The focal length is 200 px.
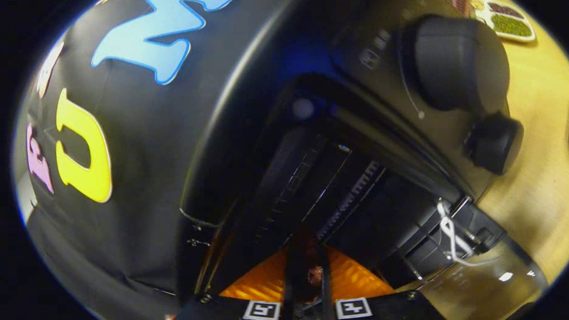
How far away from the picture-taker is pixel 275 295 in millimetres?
70

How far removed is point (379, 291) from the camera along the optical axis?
6.4cm

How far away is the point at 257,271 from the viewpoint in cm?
9.3

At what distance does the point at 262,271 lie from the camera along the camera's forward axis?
94mm

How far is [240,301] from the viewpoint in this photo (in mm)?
59

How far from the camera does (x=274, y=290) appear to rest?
74 millimetres

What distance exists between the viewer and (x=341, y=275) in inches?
3.26

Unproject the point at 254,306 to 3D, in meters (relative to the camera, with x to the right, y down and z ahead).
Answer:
(-0.014, 0.066, 0.056)

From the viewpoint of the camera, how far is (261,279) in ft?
0.274

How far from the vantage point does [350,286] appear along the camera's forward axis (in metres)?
0.072
